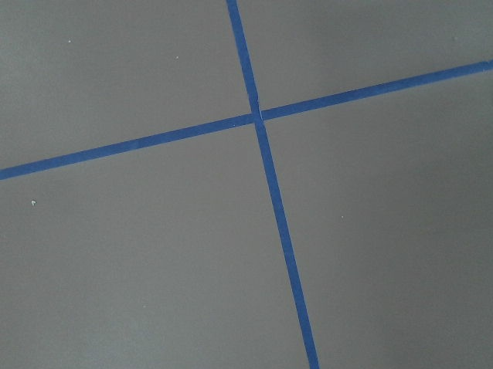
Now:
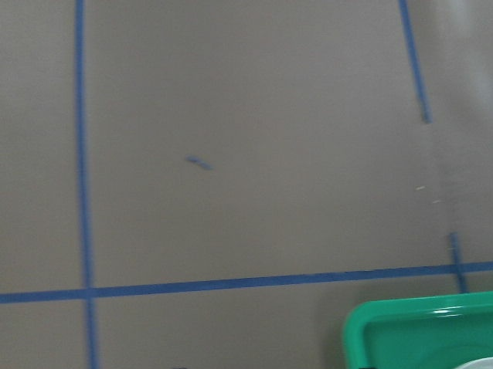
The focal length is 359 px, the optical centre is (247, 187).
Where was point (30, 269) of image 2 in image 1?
[236, 93]
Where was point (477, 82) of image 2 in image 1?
out of view
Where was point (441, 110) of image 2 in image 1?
out of view
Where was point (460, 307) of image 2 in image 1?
out of view
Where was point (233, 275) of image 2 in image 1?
[446, 61]
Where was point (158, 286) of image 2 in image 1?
[370, 86]
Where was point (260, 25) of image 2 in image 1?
out of view
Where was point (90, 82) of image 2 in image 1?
out of view
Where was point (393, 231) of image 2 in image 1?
out of view
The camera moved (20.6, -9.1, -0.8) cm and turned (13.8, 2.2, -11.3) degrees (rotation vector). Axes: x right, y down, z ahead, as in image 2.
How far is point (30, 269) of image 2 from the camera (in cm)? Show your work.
Same point in image 1: (236, 93)
Lens distortion: small
With the camera's turn undone = (236, 93) rotated by (-13.8, -2.2, 11.3) degrees = (232, 179)
Shift in x = 232 − 30 = 202 px
Pixels from centre = 232 − 247 = -15 px
Depth = (focal length × move right − pixels from centre × move ahead) ÷ shift = (359 × 20.6 − (-15) × (-0.8)) ÷ 202 = (7395.4 − 12) ÷ 202 = 7383.4 ÷ 202 = 36.6 cm
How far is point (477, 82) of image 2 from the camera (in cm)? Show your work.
Same point in image 1: out of view, so can't triangulate
Depth ≈ 44.5 cm
